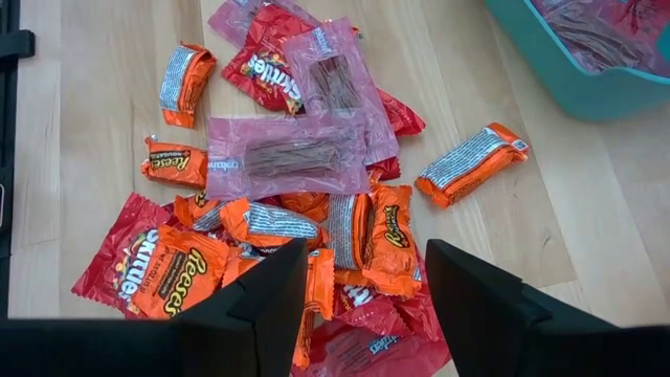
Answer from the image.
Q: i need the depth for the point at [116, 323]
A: 1.3 in.
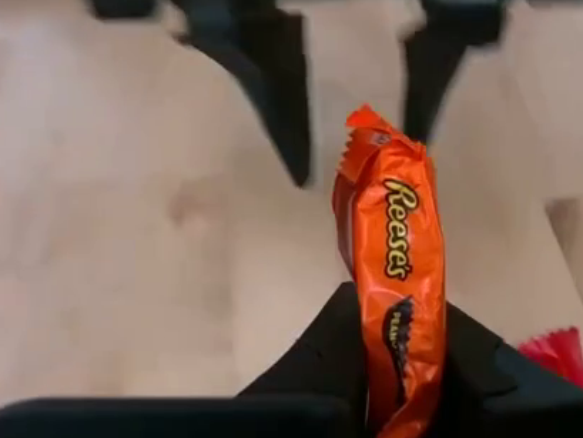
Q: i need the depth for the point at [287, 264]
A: 8.4 in.
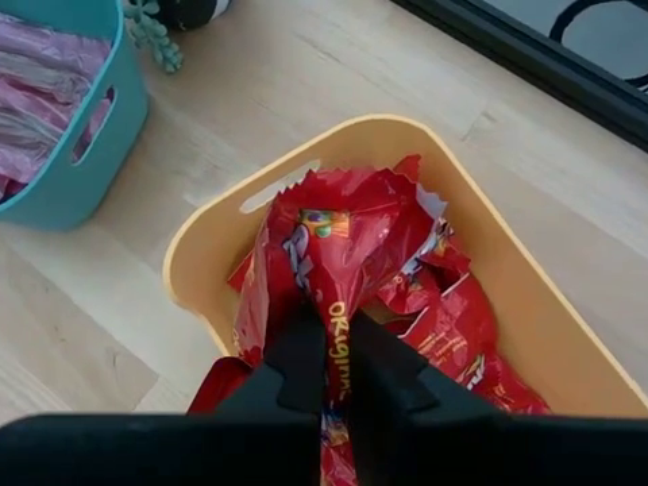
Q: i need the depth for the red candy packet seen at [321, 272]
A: 3.6 in.
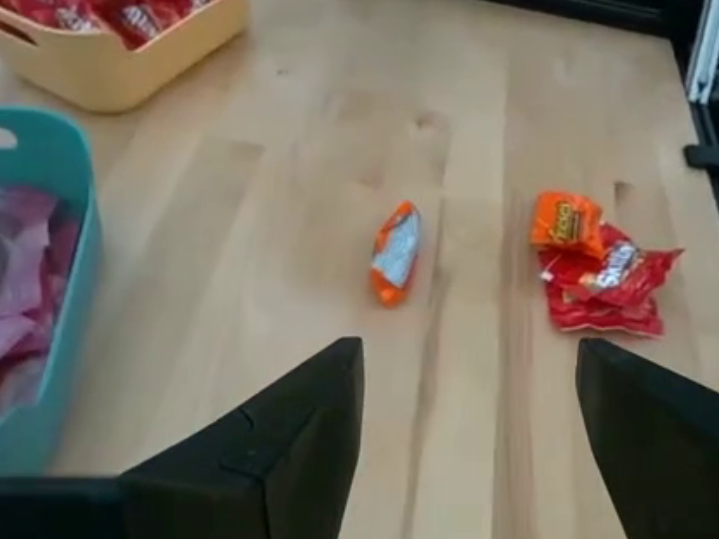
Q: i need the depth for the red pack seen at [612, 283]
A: 14.2 in.
